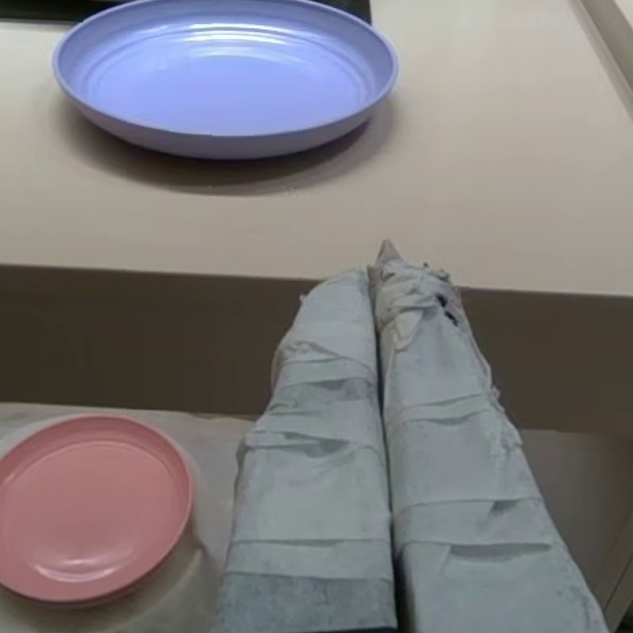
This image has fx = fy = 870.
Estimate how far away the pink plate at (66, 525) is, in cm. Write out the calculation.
Real span: about 18.7 cm
Endpoints: (5, 587), (159, 433)
Span in the image = sqrt((159 - 5)^2 + (587 - 433)^2) = 218 px
Distance from the camera = focal length * real span / span in the image = 870 * 18.7 / 218 = 74.6 cm
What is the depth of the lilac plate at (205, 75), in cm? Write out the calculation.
Real span: about 19.2 cm
Endpoints: (57, 75), (397, 75)
Span in the image = 397 - 57 = 340 px
Distance from the camera = focal length * real span / span in the image = 870 * 19.2 / 340 = 49.1 cm
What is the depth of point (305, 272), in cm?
38.3
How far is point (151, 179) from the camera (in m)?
0.435
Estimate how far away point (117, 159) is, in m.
0.450
